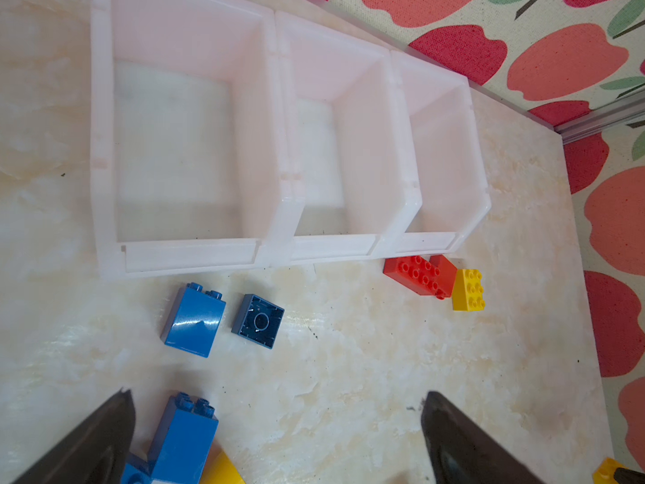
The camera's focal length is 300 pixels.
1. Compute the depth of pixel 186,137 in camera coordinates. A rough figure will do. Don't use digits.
Twenty-four centimetres.
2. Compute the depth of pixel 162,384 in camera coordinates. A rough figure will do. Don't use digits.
Twenty-one centimetres.
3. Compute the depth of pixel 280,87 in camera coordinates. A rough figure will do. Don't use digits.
Twenty-one centimetres.
